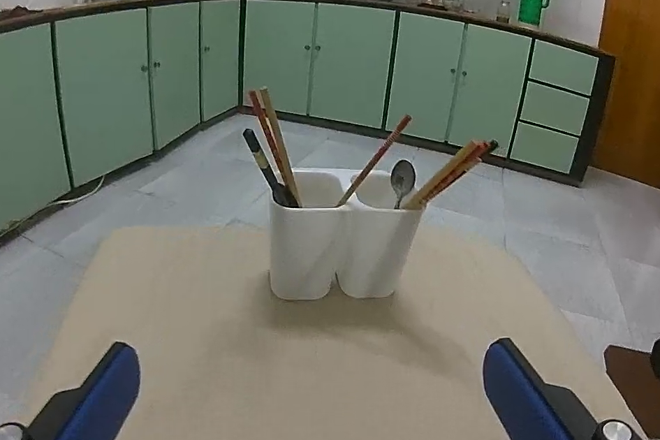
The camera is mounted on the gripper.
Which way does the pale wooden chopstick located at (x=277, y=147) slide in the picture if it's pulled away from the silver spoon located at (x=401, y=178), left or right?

left

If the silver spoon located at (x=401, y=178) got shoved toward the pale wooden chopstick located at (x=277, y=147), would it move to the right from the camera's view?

no

